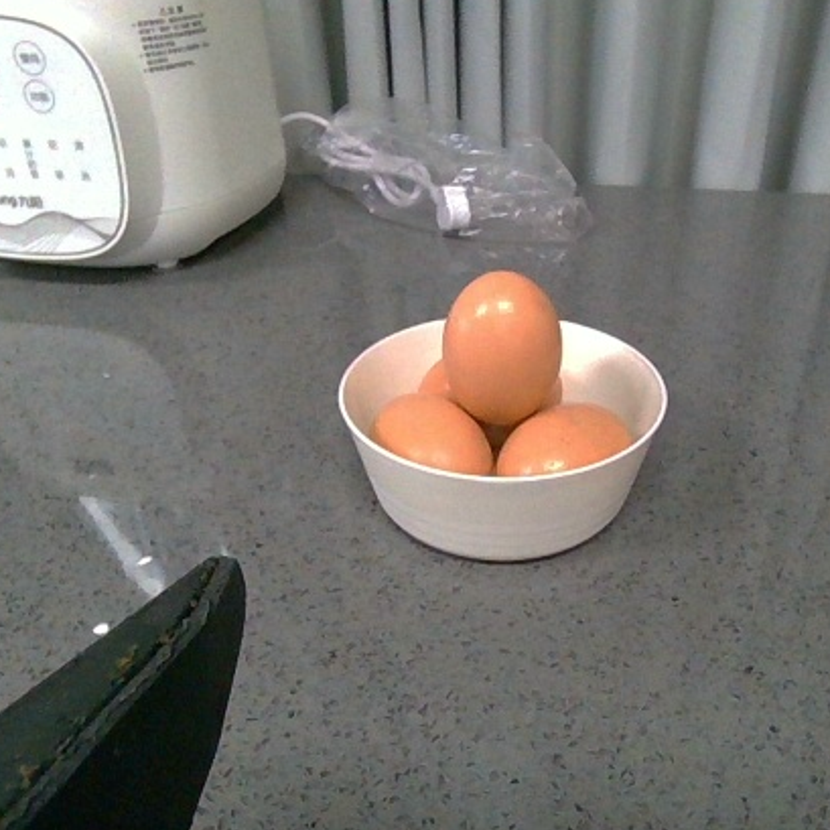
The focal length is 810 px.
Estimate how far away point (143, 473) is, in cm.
32.9
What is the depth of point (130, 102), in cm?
43.9
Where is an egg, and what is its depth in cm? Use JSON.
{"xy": [502, 337], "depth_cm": 27.9}
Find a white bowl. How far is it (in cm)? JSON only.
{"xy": [479, 516], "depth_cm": 26.3}
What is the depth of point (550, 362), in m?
0.285
